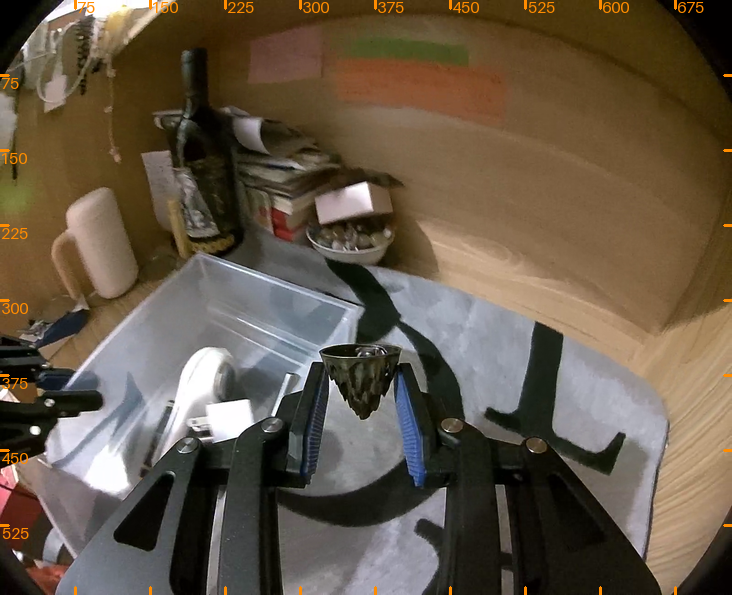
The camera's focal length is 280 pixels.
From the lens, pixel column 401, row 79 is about 25.2 cm away.
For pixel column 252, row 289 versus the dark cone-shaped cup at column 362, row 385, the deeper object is pixel column 252, row 289.
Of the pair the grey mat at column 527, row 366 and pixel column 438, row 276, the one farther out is pixel column 438, row 276.
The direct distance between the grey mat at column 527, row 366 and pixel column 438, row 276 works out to 18.1 cm.
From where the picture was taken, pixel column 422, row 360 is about 25.5 cm away.
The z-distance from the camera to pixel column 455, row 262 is 36.1 cm.
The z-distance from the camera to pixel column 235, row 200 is 29.9 cm.
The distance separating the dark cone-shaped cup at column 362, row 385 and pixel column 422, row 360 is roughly 15.9 cm.
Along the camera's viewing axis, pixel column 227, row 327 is 26.7 cm out.
